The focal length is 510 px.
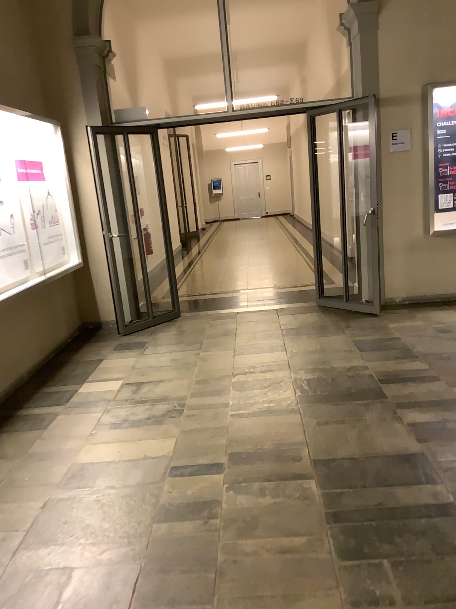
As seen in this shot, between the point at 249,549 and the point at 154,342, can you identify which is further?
the point at 154,342

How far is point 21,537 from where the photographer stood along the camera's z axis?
2266 mm

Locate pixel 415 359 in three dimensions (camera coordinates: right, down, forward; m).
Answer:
(1.45, 0.47, 3.88)

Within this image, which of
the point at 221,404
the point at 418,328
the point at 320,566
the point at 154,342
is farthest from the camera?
the point at 154,342

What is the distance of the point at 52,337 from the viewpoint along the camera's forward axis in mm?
4809

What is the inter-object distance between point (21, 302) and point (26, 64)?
2330 mm

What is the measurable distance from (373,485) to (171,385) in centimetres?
186

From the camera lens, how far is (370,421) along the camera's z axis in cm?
300

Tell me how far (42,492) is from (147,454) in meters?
0.58

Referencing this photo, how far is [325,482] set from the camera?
2.44 m

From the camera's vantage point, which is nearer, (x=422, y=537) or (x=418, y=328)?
(x=422, y=537)

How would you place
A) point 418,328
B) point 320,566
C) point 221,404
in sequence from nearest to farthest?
point 320,566 → point 221,404 → point 418,328

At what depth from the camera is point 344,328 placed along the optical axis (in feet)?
15.8

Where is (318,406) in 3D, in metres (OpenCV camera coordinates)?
(0.59, 0.70, 3.25)

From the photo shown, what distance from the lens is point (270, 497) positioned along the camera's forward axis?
2379 millimetres

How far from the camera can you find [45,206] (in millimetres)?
4734

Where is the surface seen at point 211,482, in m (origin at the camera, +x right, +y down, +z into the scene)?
(-0.08, 0.93, 2.55)

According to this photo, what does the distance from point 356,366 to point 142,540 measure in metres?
2.22

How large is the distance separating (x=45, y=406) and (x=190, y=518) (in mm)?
1810

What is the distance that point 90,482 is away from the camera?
2650mm

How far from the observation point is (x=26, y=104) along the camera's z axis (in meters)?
4.66

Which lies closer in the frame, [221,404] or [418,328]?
[221,404]

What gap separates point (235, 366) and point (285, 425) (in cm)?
111
